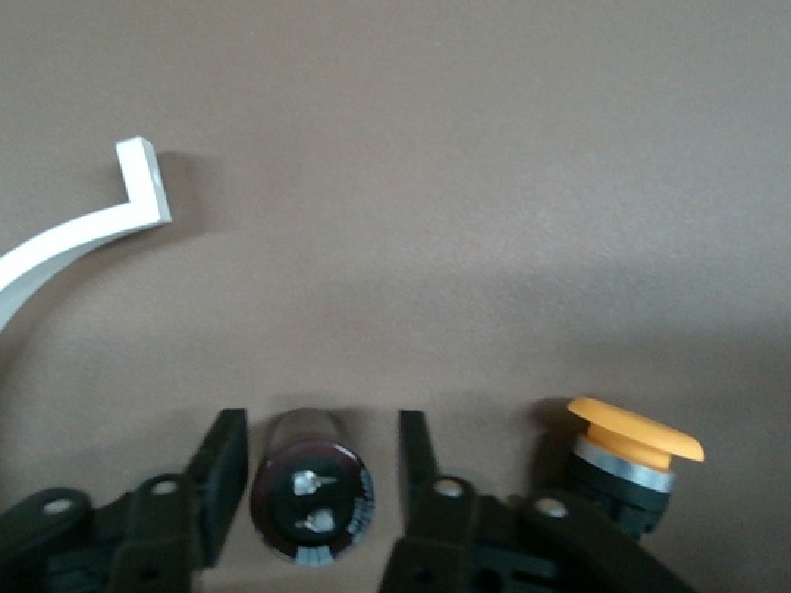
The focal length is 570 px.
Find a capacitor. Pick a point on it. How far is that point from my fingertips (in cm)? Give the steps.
Where the fingertips would meet: pixel (321, 462), depth ≈ 16.4 cm
Capacitor: pixel (311, 507), depth ≈ 13.3 cm
Ahead = object depth − fingertip depth = 13.3 − 16.4 = -3.1 cm
Right of the fingertips ≈ 0.0 cm
Down from the fingertips ≈ -0.1 cm
Distance = √(ahead² + right² + down²) = √((-3.1)² + 0.0² + (-0.1)²) = 3.1 cm
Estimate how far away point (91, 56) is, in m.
0.185
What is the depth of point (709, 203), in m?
0.203
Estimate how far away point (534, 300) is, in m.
0.192
